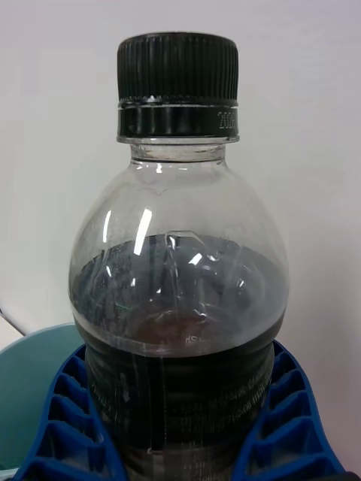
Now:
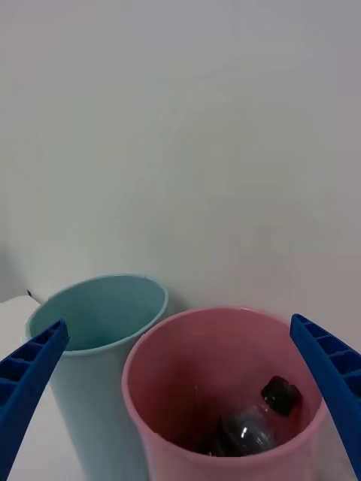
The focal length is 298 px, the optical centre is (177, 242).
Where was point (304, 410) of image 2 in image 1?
out of view
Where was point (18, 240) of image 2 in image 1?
out of view
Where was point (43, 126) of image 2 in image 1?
out of view
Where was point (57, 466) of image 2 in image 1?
out of view
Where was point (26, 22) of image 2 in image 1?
out of view
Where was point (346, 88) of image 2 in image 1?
out of view
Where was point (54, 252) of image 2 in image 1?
[18, 276]
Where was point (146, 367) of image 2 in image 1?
out of view
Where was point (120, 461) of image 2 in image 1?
out of view
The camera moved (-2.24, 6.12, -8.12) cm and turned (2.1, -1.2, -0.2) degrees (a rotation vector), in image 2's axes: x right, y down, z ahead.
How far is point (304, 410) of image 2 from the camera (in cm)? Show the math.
In image 1: out of view, so can't triangulate
Depth ≈ 25.4 cm
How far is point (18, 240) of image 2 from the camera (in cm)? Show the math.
In image 1: out of view, so can't triangulate
Depth ≈ 77.2 cm
